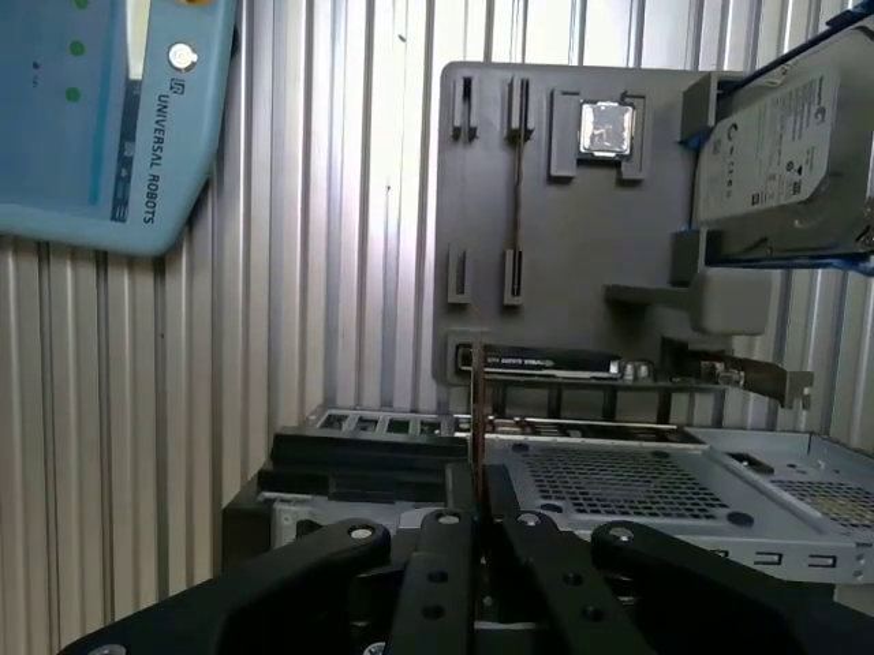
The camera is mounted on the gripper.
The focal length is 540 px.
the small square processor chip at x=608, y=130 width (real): 3.4 centimetres
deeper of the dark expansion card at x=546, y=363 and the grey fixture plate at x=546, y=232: the grey fixture plate
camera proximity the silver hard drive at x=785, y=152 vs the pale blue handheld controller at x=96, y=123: the silver hard drive
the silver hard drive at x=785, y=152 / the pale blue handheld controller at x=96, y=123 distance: 39.5 centimetres
